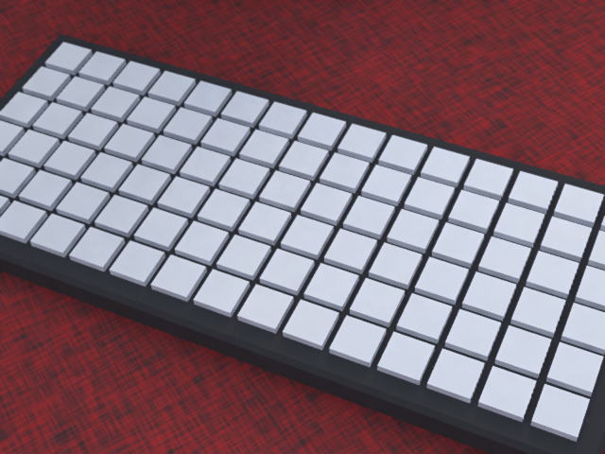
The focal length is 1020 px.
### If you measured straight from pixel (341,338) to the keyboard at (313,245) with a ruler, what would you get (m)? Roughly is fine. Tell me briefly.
0.05 m

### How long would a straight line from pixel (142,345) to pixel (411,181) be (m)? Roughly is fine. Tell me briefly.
Just about 0.13 m.

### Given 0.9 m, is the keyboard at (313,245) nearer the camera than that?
yes

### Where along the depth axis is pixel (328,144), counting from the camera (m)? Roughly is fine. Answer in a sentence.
It's roughly 0.44 m from the lens.

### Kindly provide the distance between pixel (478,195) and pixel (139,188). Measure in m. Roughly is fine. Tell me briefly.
Around 0.14 m, point to point.

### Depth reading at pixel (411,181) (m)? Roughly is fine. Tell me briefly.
0.43 m, roughly.

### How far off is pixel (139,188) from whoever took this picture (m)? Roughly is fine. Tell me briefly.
About 0.43 m.

